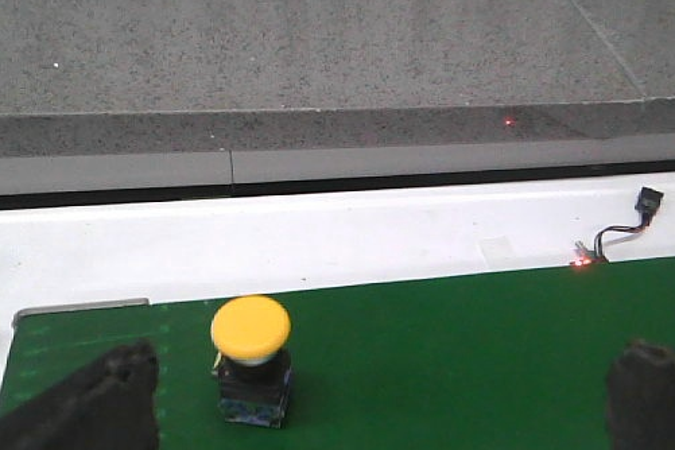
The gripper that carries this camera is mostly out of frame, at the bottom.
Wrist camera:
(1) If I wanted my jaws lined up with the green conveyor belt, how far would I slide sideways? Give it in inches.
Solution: 1.4 in to the right
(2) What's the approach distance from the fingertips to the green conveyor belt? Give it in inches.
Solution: 9.9 in
